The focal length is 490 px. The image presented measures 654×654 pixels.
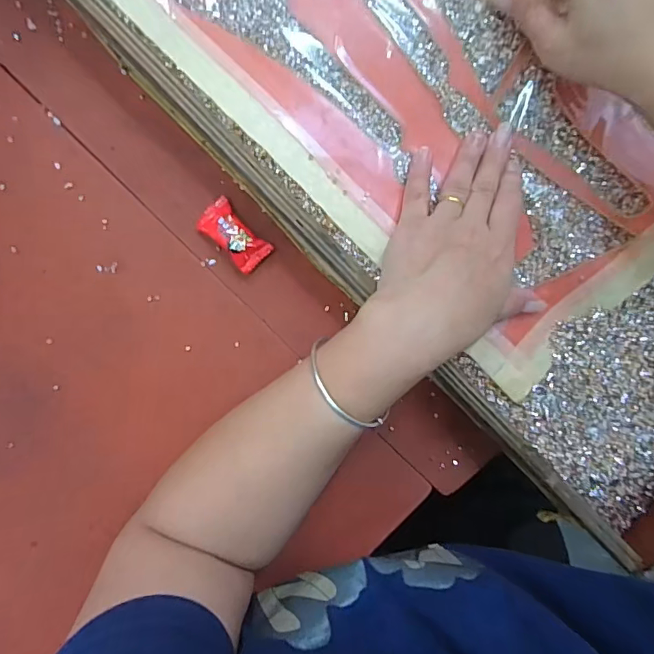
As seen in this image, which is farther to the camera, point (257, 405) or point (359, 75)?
point (359, 75)

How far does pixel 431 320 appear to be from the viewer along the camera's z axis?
267mm

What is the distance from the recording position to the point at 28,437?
34.3cm

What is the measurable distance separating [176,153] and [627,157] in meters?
0.31

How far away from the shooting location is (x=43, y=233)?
32.7cm

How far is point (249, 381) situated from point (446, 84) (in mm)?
244

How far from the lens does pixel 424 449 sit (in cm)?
36.6

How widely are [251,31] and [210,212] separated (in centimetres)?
11.7

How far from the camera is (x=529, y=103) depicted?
326 mm

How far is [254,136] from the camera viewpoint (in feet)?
1.00

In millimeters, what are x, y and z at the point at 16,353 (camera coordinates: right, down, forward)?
(-214, 18, 335)

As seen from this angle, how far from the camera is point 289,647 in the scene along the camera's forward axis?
26.4cm

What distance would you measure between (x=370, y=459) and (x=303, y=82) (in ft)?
0.89

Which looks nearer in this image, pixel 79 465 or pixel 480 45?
pixel 480 45

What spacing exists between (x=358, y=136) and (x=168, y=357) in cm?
20.2

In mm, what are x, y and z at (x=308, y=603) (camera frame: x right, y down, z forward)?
(-11, 160, 281)

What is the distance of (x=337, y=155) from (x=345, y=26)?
8.3cm

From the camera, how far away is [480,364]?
13.30 inches

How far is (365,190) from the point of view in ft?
1.05

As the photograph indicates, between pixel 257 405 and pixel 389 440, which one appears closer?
pixel 257 405

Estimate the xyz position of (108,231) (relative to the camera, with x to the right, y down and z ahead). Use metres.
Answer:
(-0.149, -0.065, 0.330)
